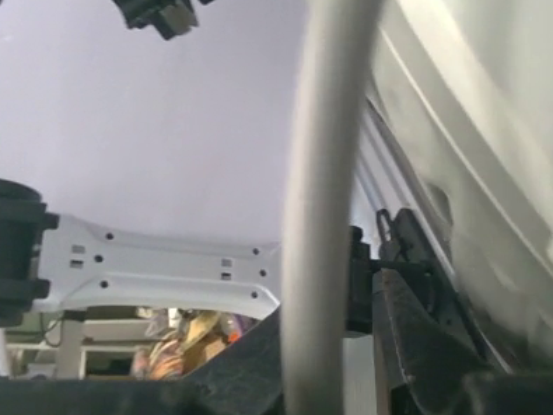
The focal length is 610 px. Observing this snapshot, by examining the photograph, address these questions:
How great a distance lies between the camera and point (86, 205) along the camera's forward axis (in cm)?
83.1

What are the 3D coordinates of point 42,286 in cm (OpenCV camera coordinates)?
(-15.3, 5.3, 42.9)

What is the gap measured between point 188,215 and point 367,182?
0.886 feet

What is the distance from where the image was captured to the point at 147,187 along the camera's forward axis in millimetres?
828

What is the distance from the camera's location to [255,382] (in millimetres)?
80

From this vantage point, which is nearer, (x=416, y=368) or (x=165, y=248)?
(x=416, y=368)

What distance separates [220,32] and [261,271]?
1.091ft

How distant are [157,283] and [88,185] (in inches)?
15.33

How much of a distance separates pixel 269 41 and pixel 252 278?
0.35 m

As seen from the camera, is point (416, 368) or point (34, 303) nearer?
point (416, 368)

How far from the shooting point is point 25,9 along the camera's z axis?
65.9 centimetres

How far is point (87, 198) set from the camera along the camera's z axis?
0.82 metres

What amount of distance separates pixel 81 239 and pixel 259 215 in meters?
0.46

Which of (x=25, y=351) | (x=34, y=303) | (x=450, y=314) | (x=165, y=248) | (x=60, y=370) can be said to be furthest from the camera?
(x=60, y=370)

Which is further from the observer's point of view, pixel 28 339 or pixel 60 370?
pixel 60 370

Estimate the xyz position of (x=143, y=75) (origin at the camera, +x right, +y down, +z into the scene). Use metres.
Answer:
(-0.149, -0.153, 0.726)

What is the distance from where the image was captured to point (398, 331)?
0.10m

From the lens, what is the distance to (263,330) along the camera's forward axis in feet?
0.33

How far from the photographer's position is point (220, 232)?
35.44 inches

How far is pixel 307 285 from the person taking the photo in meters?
0.08

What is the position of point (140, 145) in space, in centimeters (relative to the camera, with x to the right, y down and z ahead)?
(-16.4, -7.7, 78.4)

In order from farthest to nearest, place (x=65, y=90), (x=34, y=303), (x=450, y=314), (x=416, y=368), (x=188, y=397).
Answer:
(x=65, y=90) > (x=450, y=314) > (x=34, y=303) > (x=416, y=368) > (x=188, y=397)

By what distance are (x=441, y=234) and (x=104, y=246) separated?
307mm
